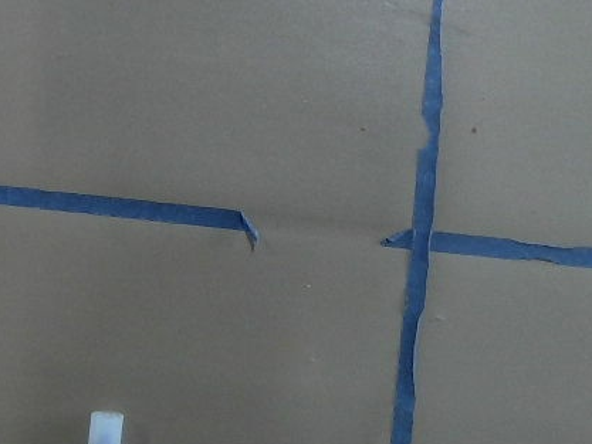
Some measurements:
[request] Please tell me the depth of the spot at (296, 114) as seen from the camera. Answer in mm.
[reply] ~334 millimeters
[request] Please tell me the depth of the spot at (7, 332) as seen from the camera. Answer in mm.
[reply] ~326 millimeters
[request] Please tell me the depth of the spot at (57, 195) as seen from the camera. Answer in mm.
[reply] ~330 millimeters
[request] Please tell me the depth of the spot at (524, 260) as seen from the camera. Answer in mm.
[reply] ~333 millimeters
